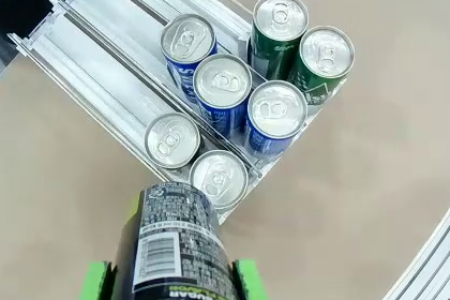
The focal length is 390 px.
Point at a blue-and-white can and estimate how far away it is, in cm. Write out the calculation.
Pixel: (221, 76)
Edge pixels: (195, 93), (247, 97)
Size in the image = sqrt((247 - 195)^2 + (97 - 93)^2) = 52 px
Real size: about 4.6 cm
Depth = focal length * real size / size in the image = 390 * 4.6 / 52 = 34.5 cm
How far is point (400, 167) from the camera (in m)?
0.43
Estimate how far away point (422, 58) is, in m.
0.44
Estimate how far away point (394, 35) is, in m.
0.45
